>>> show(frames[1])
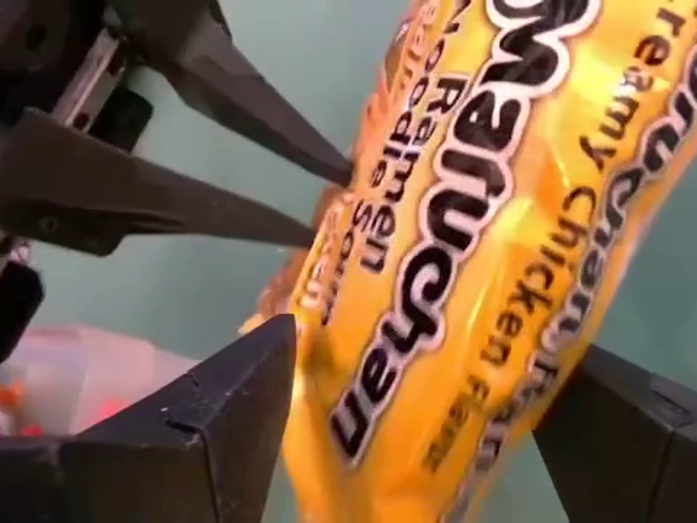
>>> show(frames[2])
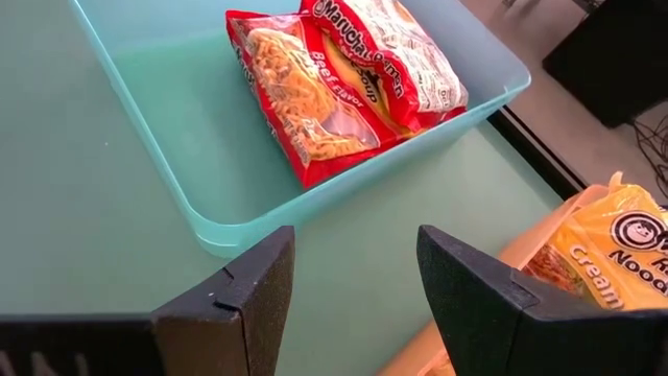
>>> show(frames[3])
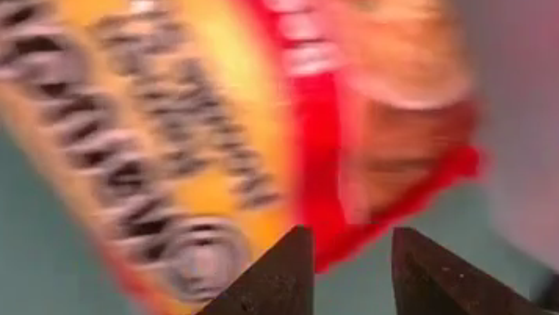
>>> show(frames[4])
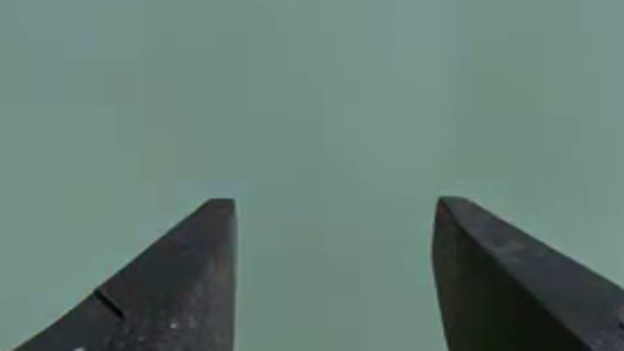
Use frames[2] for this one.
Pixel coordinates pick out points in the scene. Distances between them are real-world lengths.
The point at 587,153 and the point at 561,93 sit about 46.5 centimeters from each other.
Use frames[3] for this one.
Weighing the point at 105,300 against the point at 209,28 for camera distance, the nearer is the point at 209,28.
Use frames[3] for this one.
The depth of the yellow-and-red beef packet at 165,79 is 10.3 centimeters.
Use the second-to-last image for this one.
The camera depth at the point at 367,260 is 16.7 centimeters.
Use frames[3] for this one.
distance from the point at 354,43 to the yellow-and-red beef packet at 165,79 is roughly 4.3 centimeters
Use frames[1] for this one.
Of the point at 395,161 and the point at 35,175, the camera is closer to the point at 395,161.
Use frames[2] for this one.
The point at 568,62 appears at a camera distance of 211.1 centimeters.
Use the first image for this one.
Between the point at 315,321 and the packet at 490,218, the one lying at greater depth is the point at 315,321.
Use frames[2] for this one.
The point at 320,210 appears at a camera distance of 21.1 centimeters.
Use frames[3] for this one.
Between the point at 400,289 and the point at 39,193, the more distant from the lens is the point at 39,193.
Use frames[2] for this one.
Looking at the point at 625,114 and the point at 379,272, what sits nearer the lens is the point at 379,272.
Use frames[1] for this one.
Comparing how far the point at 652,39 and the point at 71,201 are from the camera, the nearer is the point at 652,39.
